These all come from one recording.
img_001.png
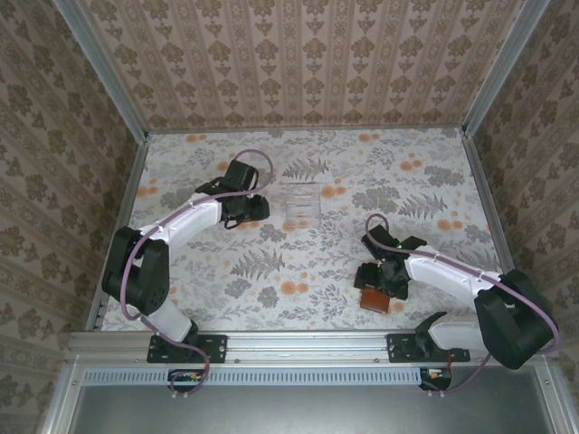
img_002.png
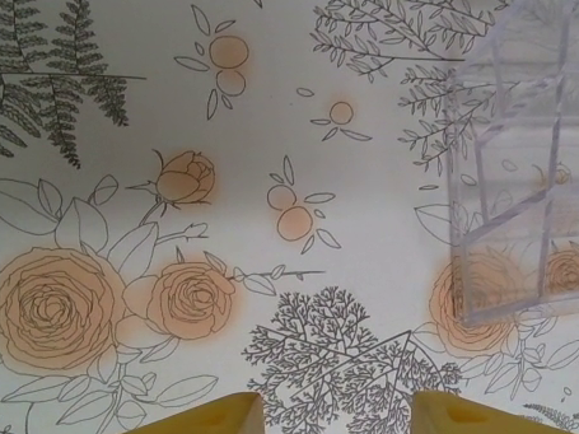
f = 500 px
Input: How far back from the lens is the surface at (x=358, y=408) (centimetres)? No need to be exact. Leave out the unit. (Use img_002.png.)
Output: 18
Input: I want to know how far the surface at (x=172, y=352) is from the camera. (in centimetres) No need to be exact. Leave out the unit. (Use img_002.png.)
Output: 17
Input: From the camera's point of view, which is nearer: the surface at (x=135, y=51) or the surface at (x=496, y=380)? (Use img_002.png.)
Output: surface at (x=135, y=51)
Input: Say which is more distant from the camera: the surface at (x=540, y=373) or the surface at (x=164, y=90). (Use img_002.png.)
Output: surface at (x=540, y=373)
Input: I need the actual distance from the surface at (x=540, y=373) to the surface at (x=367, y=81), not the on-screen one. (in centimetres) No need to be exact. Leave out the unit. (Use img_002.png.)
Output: 14
